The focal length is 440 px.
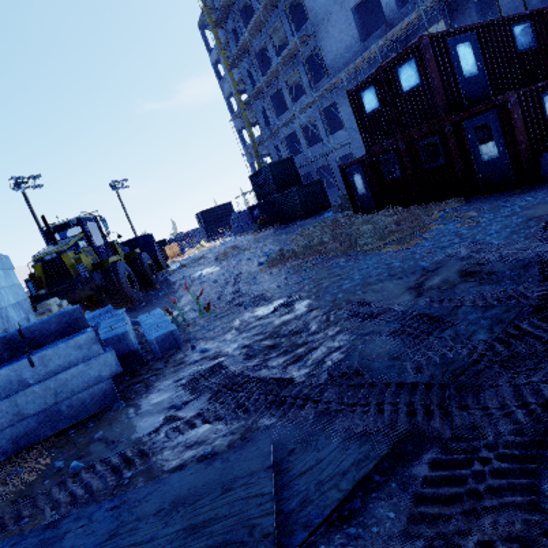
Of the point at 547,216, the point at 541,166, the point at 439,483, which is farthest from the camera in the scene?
the point at 541,166

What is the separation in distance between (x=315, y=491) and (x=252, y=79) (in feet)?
159

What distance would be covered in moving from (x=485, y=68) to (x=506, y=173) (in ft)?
14.0

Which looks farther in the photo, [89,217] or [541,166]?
[89,217]

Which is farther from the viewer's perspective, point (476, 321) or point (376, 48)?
point (376, 48)

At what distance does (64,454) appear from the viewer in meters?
5.69

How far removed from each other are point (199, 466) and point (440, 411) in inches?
86.1

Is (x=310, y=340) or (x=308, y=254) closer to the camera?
(x=310, y=340)

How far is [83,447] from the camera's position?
565 cm

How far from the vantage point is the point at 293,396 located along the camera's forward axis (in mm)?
4634

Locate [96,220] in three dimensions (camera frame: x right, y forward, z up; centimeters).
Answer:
(-783, 2054, 241)

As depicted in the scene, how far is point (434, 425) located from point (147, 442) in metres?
3.31

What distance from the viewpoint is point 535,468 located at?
2.48 metres

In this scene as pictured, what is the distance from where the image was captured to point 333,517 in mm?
2954

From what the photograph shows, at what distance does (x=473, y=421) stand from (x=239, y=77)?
49.5m

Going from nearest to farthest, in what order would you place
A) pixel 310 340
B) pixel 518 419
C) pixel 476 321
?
pixel 518 419 → pixel 476 321 → pixel 310 340

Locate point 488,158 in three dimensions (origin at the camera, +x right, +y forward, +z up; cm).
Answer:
(647, 1245, 345)

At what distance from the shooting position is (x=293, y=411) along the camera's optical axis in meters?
4.29

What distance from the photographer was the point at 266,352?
22.6ft

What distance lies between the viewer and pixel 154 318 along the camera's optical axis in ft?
36.1

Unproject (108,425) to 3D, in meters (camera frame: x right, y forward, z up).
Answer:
(-2.11, 5.94, -1.98)

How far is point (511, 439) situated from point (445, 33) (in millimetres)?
14061

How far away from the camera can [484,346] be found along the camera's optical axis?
4.13 m
